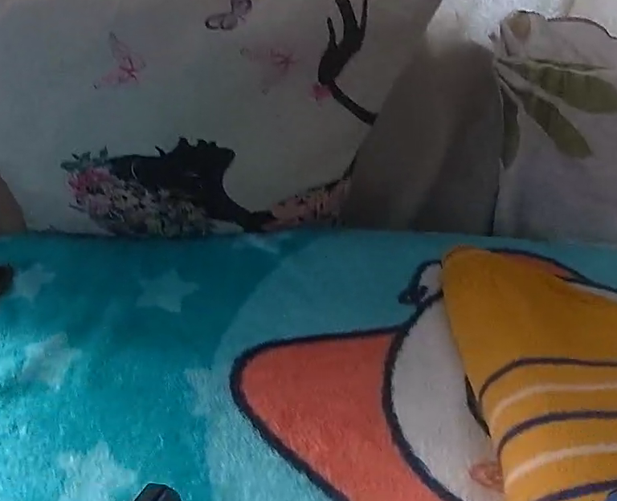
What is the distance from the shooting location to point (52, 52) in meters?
0.282

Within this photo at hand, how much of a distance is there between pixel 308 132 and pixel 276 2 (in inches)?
4.25

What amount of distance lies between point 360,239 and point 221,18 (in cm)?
23.8

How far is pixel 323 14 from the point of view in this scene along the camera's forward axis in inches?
11.15

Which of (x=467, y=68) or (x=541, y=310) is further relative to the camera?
(x=467, y=68)

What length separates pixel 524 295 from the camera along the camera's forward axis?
1.048 feet

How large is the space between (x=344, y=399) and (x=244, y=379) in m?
0.069

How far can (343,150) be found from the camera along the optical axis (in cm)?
39.2

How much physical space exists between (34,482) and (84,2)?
304mm

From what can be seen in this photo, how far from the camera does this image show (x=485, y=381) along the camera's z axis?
26.7 centimetres

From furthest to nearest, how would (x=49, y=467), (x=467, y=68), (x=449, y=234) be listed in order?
(x=449, y=234) > (x=467, y=68) > (x=49, y=467)

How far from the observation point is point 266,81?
12.35 inches

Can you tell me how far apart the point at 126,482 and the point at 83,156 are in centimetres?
23.7

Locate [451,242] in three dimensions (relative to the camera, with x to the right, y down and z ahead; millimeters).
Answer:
(131, -10, 447)

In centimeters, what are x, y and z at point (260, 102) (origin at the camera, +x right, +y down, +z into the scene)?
(-3.5, -10.2, 32.9)

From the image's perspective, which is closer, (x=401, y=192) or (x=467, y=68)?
(x=467, y=68)

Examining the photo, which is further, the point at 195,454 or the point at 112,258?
the point at 112,258

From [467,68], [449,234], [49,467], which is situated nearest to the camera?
[49,467]

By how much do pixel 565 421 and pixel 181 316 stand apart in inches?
11.14

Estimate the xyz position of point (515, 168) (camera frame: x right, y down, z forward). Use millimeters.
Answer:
(183, -80, 418)

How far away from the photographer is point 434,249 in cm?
43.6

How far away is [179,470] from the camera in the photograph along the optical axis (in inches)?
10.59

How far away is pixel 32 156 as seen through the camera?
14.02 inches
